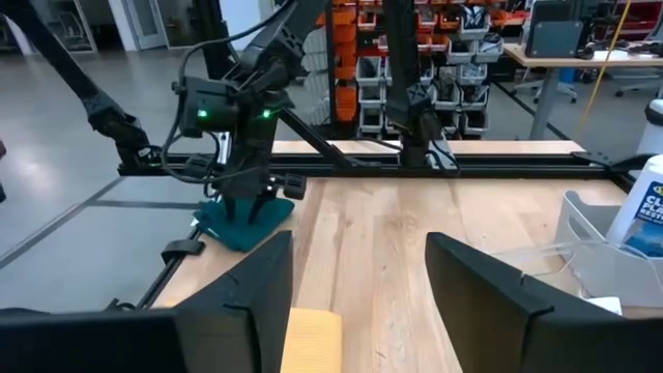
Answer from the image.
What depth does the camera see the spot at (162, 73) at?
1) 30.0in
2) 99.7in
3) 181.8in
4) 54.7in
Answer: 3)
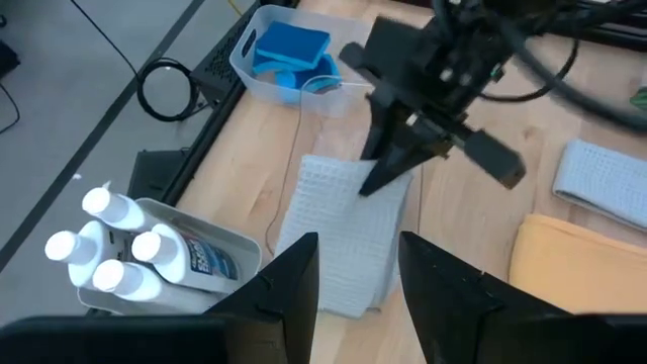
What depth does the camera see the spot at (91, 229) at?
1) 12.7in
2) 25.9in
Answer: 1)
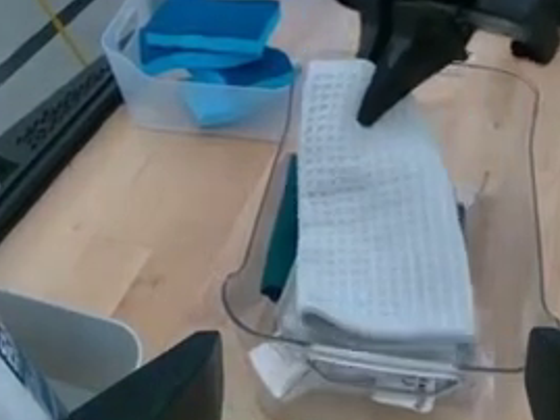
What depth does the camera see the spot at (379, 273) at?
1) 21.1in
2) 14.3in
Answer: 2)
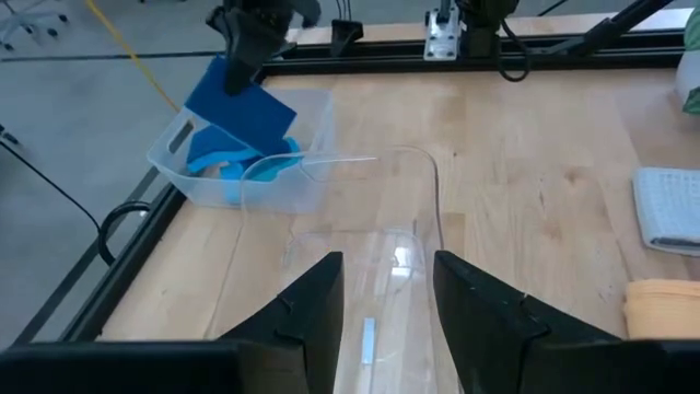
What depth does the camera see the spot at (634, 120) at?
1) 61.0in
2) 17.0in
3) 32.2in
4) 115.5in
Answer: 2)
